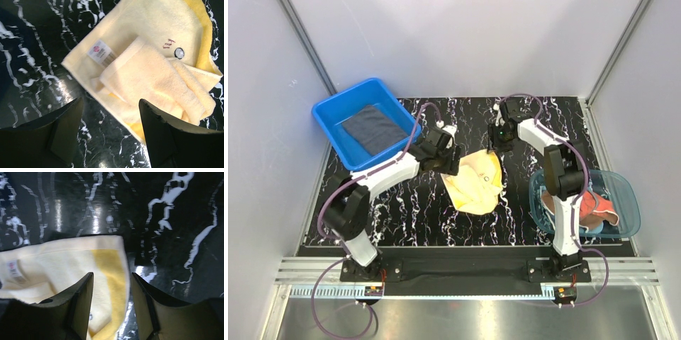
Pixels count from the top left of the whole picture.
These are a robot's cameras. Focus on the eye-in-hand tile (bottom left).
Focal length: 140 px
**Is the soft pale-yellow cloth towel at <52, 263> sitting left or right of the fingertips?**
left

